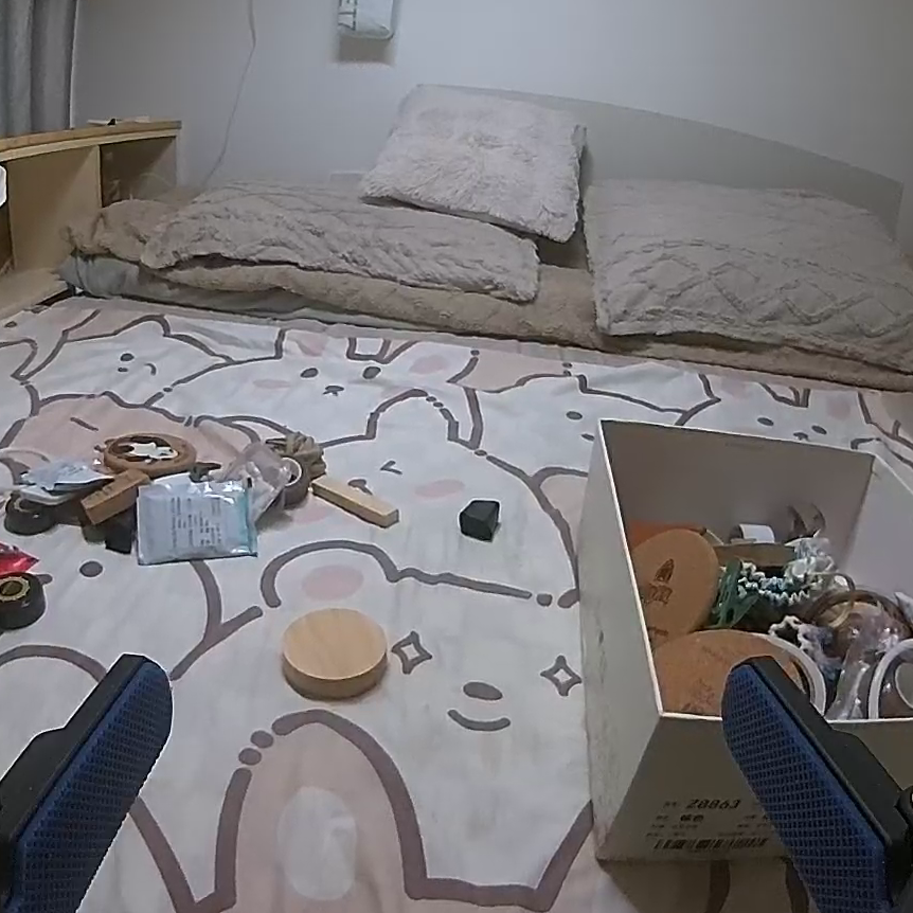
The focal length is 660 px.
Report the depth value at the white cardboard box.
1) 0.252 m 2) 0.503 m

1) 0.252 m

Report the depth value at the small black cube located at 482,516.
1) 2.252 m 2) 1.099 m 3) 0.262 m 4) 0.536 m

4) 0.536 m

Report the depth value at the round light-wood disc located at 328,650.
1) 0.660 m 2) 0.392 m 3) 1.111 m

2) 0.392 m

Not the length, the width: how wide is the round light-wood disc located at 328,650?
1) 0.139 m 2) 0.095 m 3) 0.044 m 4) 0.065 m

4) 0.065 m

